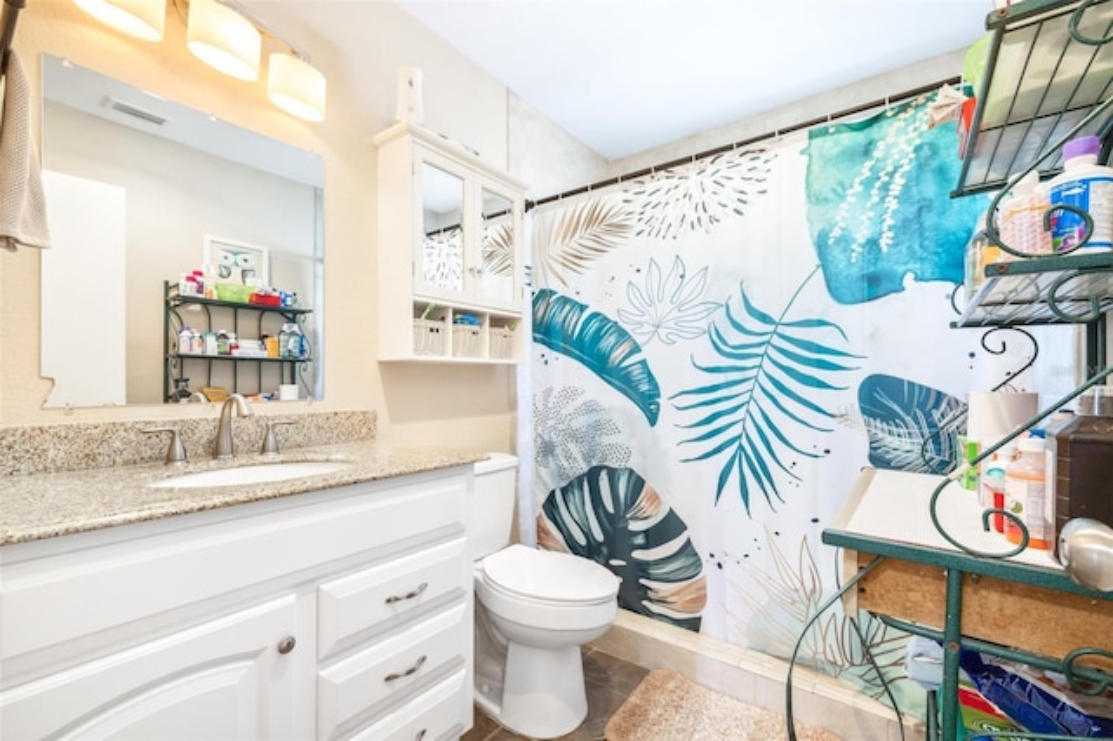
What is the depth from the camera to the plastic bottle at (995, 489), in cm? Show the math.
Opposite edges: (1005, 445), (996, 532)
Physical size across the line of sight ≈ 14.0 cm
Apparent size = √((1005 - 996)² + (532 - 445)²) = 87 px
Focal length ≈ 480 px
Depth = focal length · physical size / apparent size = 480 · 14.0 / 87 = 77.2 cm
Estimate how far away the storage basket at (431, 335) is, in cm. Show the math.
Opposite edges: (429, 319), (429, 356)
Physical size across the line of sight ≈ 13.1 cm
Apparent size = 356 - 319 = 37 px
Depth = focal length · physical size / apparent size = 480 · 13.1 / 37 = 169.9 cm
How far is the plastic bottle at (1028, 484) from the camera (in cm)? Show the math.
Opposite edges: (1030, 435), (1031, 548)
Physical size across the line of sight ≈ 14.8 cm
Apparent size = √((1031 - 1030)² + (548 - 435)²) = 113 px
Depth = focal length · physical size / apparent size = 480 · 14.8 / 113 = 62.9 cm
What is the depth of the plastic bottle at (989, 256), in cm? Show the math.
Opposite edges: (984, 211), (967, 301)
Physical size across the line of sight ≈ 16.5 cm
Apparent size = √((984 - 967)² + (301 - 211)²) = 92 px
Depth = focal length · physical size / apparent size = 480 · 16.5 / 92 = 86.1 cm
